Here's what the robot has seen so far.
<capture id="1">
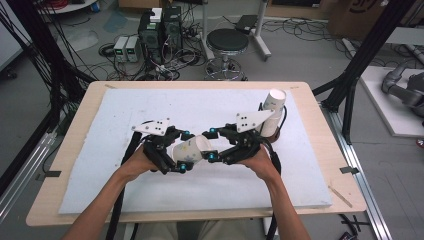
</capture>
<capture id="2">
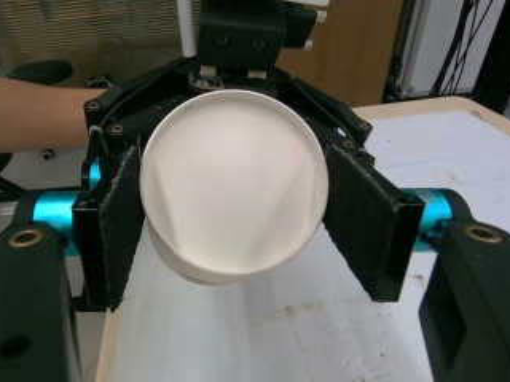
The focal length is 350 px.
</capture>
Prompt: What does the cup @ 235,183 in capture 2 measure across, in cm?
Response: roughly 5.4 cm

